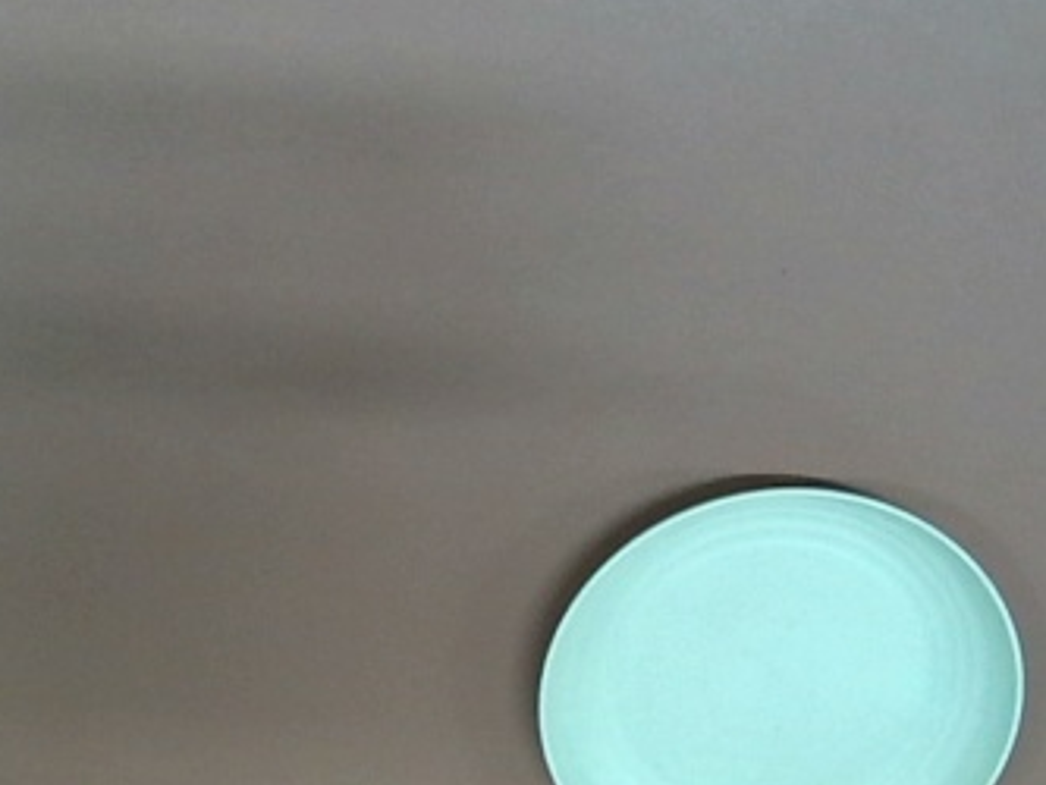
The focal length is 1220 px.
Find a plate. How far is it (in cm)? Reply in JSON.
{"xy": [786, 654], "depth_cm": 57.9}
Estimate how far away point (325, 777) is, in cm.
61.5
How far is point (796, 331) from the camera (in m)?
0.532
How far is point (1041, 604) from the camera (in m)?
0.573
